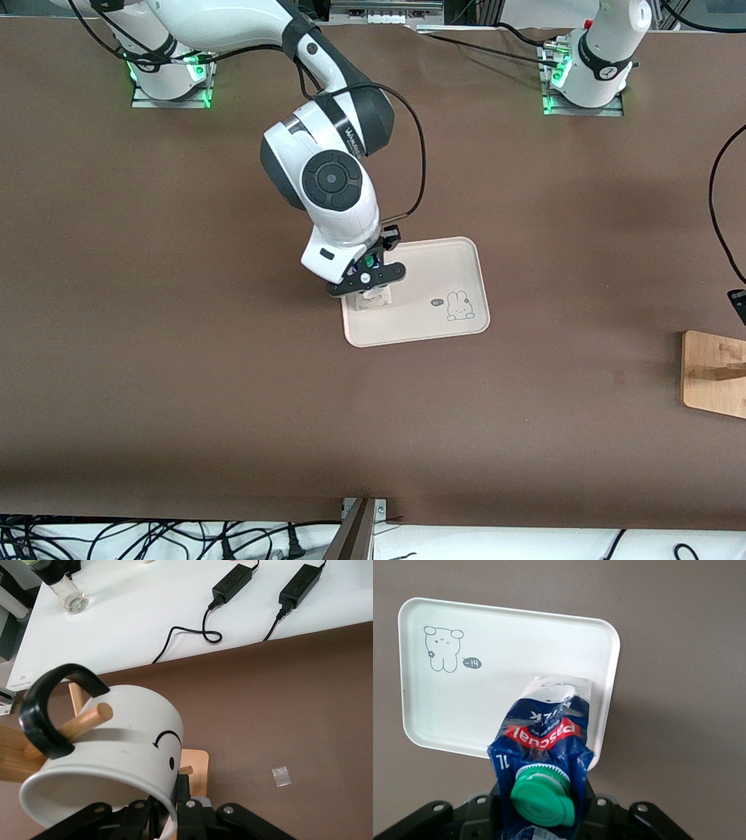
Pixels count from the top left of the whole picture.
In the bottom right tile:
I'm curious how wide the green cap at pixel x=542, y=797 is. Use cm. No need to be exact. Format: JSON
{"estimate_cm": 3}
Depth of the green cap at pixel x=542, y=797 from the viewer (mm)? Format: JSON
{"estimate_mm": 101}
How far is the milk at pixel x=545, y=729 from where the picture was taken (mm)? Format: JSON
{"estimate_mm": 126}
